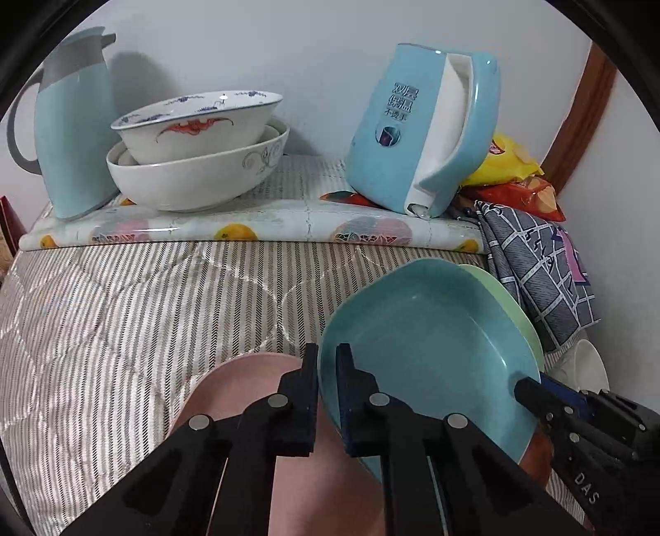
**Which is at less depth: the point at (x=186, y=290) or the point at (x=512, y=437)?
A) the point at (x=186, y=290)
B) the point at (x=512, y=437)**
B

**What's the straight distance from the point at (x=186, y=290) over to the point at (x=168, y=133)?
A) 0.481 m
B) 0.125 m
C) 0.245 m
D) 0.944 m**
B

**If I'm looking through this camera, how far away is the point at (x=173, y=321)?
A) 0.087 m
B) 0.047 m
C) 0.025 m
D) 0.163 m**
D

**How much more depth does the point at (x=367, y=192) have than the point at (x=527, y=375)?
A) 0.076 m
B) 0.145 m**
B

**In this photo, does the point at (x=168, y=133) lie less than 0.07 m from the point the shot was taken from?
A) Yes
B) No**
B

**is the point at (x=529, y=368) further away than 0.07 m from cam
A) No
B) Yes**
B

